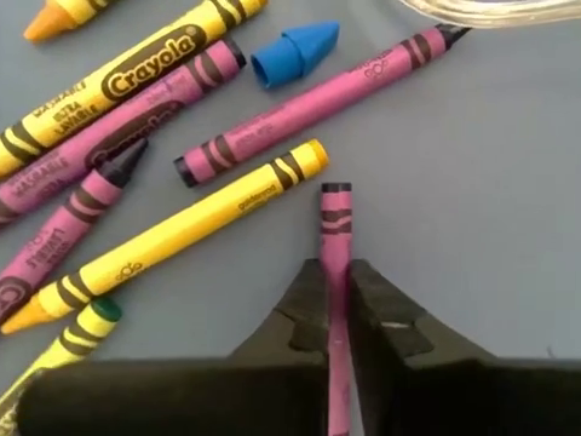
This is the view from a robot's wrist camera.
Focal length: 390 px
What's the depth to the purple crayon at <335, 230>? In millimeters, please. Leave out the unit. 104
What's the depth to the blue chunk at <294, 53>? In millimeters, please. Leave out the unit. 98
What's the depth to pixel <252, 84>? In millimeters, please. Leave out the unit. 105
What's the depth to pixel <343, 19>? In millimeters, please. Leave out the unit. 108
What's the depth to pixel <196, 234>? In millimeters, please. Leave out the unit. 100
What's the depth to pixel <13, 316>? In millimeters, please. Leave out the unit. 98
